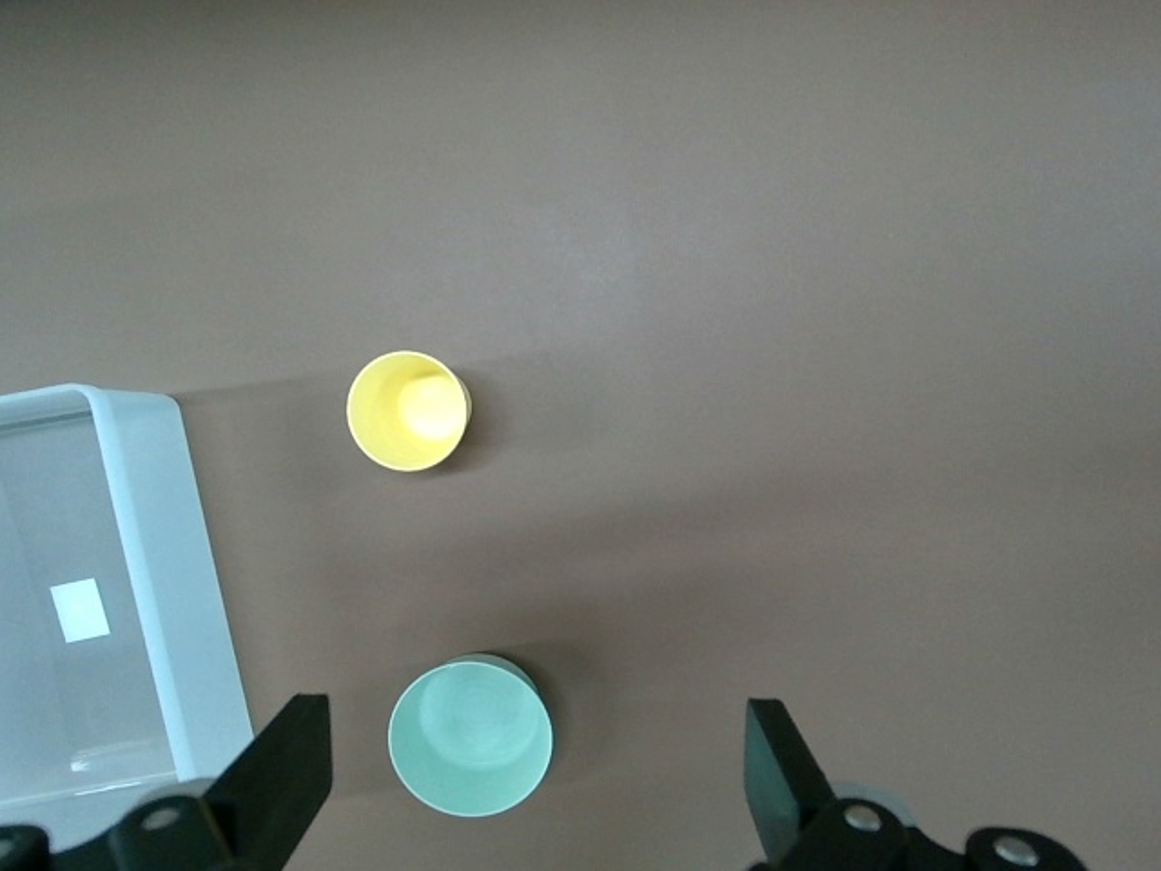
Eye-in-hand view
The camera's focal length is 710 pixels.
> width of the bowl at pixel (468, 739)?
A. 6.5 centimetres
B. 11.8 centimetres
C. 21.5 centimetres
B
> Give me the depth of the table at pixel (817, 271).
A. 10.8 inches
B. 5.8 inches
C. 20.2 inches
C
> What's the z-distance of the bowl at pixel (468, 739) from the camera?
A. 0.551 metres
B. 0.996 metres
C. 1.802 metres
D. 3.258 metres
A
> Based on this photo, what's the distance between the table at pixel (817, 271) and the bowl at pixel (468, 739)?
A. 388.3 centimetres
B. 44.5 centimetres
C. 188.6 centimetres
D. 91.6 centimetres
B
